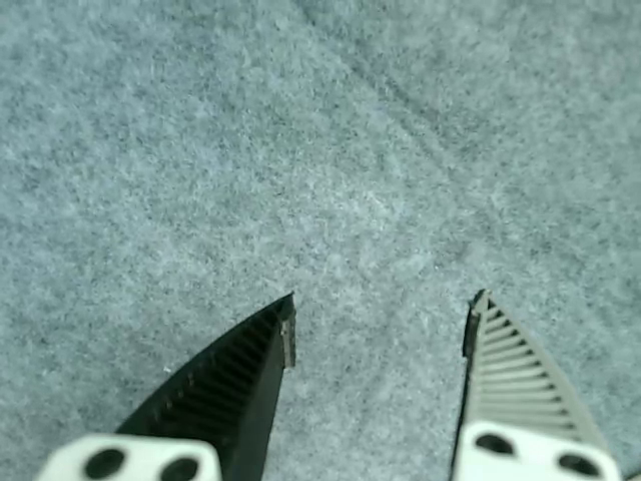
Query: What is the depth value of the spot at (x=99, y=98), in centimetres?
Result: about 14 cm
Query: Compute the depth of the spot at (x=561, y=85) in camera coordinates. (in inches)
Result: about 5 in
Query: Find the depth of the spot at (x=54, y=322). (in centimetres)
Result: about 15 cm
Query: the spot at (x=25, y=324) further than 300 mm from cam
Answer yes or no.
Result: no
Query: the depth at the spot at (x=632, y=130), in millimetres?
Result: about 141 mm
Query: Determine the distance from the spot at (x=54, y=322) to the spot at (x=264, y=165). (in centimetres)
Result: about 9 cm
